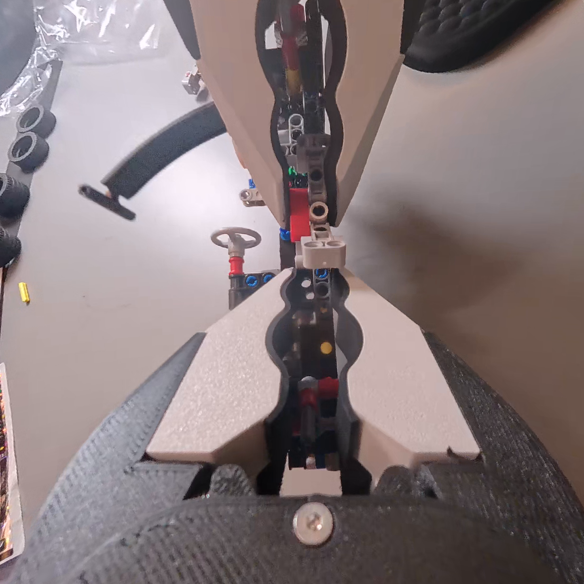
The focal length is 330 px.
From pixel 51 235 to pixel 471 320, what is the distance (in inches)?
15.98

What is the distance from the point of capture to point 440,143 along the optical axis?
25.2 centimetres

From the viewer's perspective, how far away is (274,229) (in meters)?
0.28

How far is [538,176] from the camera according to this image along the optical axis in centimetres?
21.9

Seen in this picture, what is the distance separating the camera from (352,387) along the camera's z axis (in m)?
0.08

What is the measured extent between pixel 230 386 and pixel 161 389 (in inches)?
0.63

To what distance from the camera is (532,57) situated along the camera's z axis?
0.25 meters

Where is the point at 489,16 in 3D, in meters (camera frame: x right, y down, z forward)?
(0.157, -0.217, 0.251)

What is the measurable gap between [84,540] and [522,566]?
6.6 cm

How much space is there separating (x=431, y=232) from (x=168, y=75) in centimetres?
35.2

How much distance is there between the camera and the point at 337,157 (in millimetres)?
123

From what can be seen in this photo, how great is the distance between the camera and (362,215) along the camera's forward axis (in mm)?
254

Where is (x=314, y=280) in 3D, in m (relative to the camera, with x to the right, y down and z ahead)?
(0.010, -0.005, 0.137)

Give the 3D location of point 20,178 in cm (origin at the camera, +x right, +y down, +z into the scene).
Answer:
(-31.6, -13.2, 41.4)

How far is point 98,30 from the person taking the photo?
0.44 m

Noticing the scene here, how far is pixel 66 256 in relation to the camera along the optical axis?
0.35m
